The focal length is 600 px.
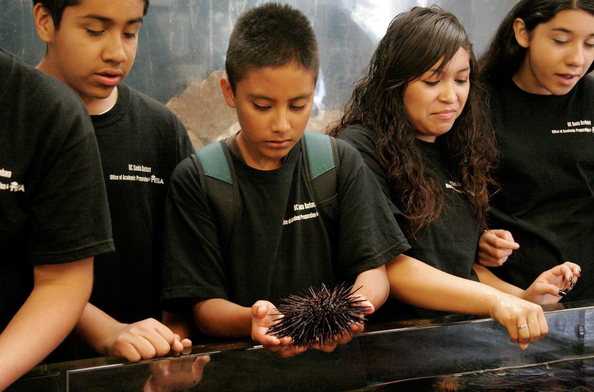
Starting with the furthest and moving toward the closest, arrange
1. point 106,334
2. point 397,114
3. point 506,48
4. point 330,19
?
point 330,19 → point 506,48 → point 397,114 → point 106,334

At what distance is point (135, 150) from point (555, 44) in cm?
129

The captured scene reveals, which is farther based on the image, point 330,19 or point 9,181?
point 330,19

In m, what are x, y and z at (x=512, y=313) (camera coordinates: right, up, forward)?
(0.45, -0.25, 1.26)

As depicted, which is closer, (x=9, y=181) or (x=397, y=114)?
(x=9, y=181)

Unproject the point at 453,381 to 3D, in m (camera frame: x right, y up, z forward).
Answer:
(0.31, -0.36, 1.18)

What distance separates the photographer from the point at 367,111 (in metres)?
1.70

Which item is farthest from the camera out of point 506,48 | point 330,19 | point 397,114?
point 330,19

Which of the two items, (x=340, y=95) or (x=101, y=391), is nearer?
(x=101, y=391)

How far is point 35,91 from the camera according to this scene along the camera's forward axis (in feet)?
3.43

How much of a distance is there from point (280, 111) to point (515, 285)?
3.32ft

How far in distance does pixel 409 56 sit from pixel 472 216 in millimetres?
475

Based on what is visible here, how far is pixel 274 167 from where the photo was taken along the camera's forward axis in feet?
4.63

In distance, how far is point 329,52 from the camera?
2732 millimetres

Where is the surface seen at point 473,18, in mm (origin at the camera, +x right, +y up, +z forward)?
(850, 857, 2900)

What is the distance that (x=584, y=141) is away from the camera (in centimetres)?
190

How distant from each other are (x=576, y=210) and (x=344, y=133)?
81cm

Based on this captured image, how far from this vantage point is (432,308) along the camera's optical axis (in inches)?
57.5

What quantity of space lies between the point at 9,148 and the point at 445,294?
98cm

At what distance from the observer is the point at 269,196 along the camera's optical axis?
4.52 ft

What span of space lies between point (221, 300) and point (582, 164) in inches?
48.8

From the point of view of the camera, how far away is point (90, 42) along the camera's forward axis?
132cm

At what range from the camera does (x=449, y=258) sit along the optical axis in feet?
5.16
